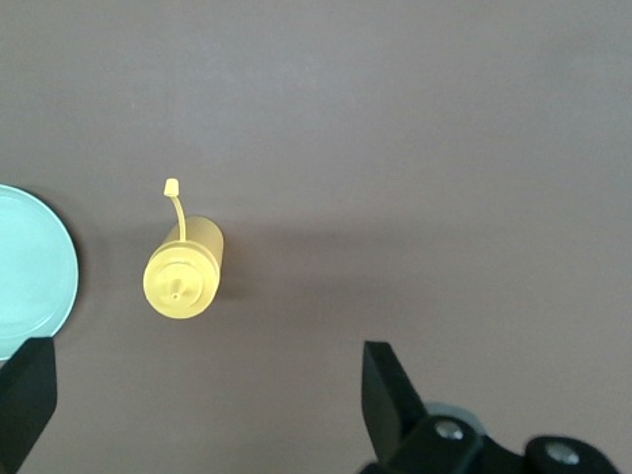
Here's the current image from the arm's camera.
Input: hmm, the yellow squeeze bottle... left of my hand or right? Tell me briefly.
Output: Left for the yellow squeeze bottle.
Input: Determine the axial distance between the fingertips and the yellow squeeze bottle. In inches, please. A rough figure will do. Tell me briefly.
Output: I'd say 10 in.
